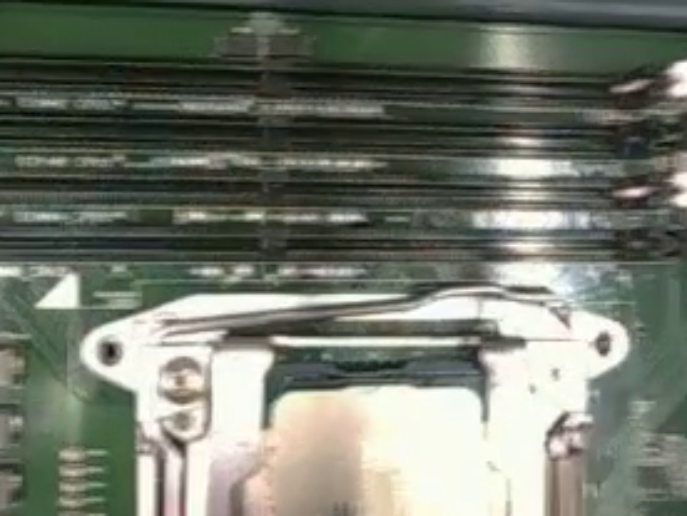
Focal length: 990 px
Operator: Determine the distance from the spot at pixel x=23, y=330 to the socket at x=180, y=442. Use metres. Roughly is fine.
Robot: 0.03 m
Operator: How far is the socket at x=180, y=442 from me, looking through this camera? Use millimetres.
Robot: 177 mm
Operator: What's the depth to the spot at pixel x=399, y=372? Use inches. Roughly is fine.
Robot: 7 in
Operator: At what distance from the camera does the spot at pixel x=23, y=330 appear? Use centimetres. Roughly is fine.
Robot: 18 cm
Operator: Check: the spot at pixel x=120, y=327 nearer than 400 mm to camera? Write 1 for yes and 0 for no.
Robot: 1
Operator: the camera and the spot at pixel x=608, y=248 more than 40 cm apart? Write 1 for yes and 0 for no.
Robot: 0
